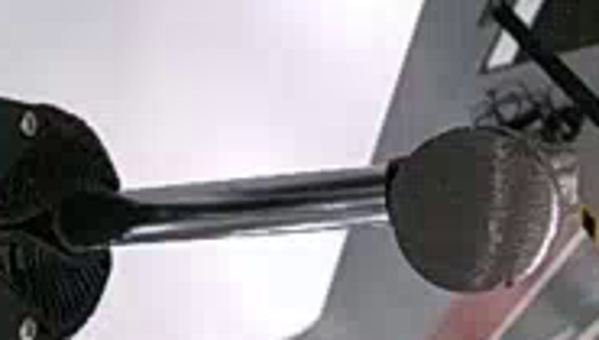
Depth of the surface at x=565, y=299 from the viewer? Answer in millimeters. 5115 mm
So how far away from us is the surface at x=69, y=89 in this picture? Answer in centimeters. 42.8 cm
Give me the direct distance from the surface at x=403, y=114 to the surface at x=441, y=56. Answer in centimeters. 22.4 cm
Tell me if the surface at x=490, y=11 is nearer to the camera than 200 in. Yes
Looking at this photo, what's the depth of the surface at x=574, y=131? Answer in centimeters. 262.9 cm
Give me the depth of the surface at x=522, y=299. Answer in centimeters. 454.6 cm
